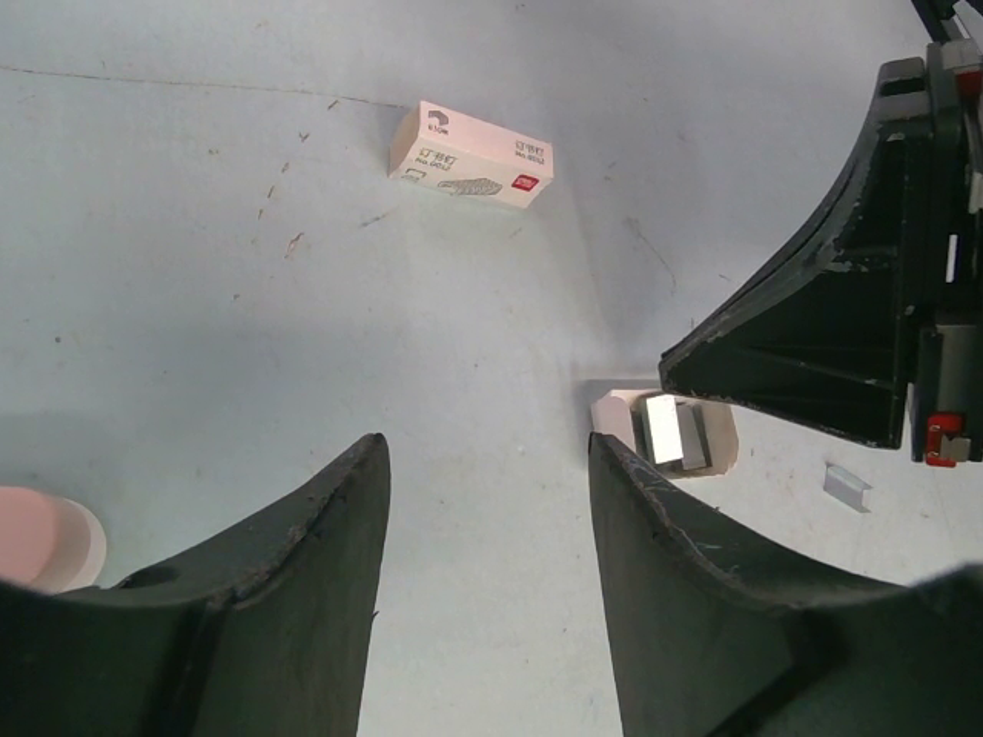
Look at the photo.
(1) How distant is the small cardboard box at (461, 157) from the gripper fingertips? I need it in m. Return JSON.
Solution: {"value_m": 0.124}
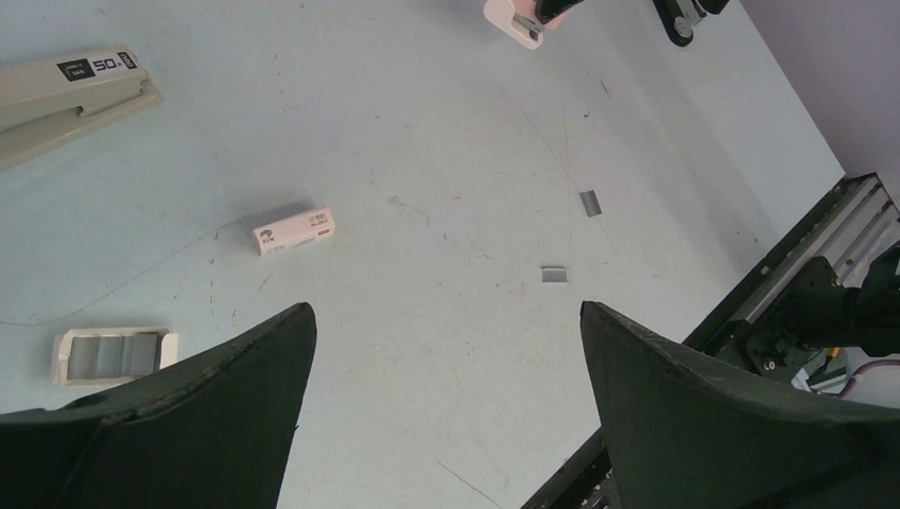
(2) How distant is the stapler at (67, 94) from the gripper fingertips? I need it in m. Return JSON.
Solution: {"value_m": 0.291}
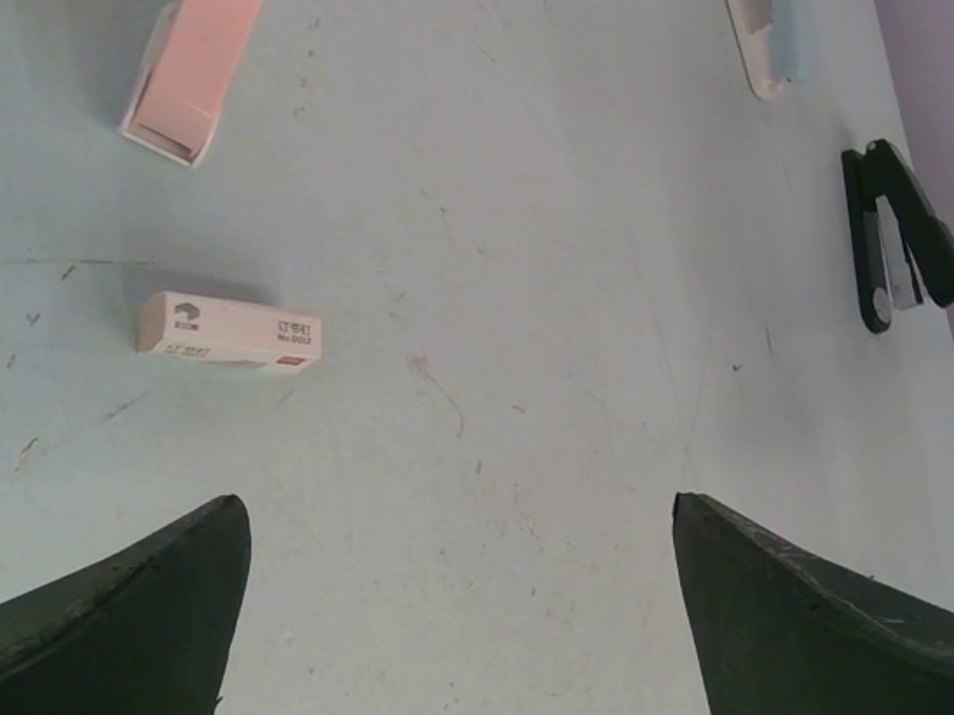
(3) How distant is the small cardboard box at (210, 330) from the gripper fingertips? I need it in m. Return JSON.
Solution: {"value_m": 0.129}
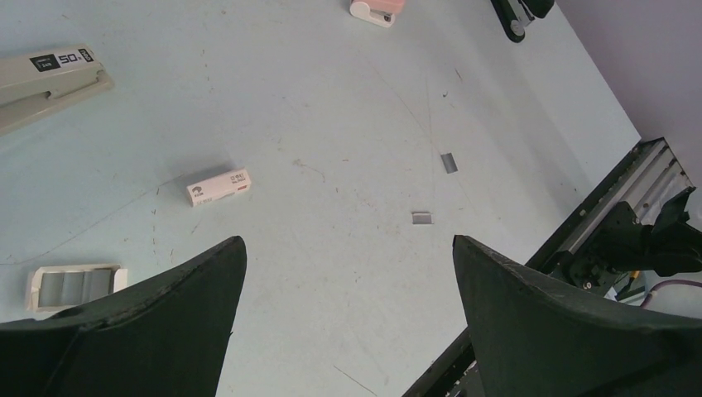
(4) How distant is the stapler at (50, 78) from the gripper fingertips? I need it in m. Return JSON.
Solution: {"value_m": 0.294}
